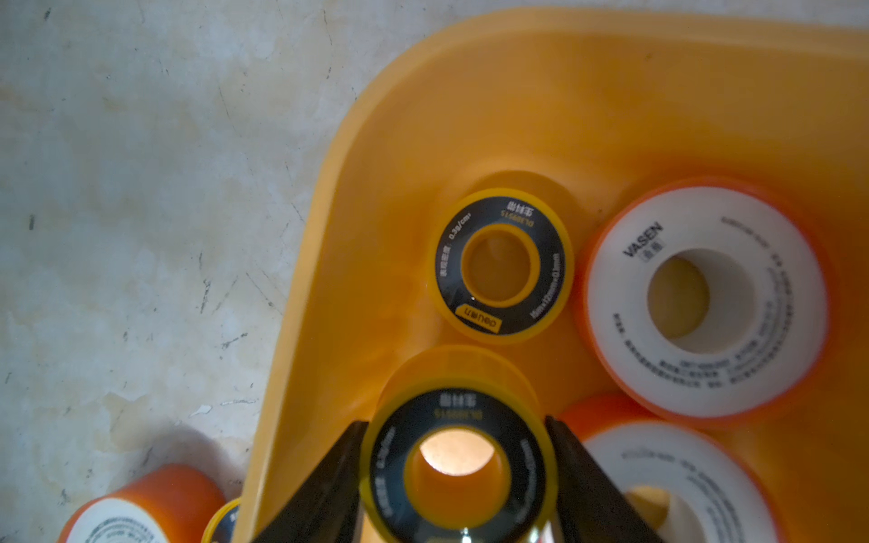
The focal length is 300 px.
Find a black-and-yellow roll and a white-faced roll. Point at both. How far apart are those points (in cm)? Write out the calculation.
Black-and-yellow roll: at (456, 387), depth ≈ 7.6 cm
White-faced roll: at (704, 378), depth ≈ 9.4 cm
Offset in the image plane ≈ 7.7 cm
Depth offset = 9.4 - 7.6 = 1.8 cm
Distance = √(offset in the image plane² + depth offset²) = √(7.7² + 1.8²) = 7.9 cm
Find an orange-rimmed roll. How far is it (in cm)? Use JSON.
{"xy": [161, 510], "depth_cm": 12.3}
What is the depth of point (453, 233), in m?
0.117
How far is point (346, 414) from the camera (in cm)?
10.3
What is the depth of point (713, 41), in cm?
6.5
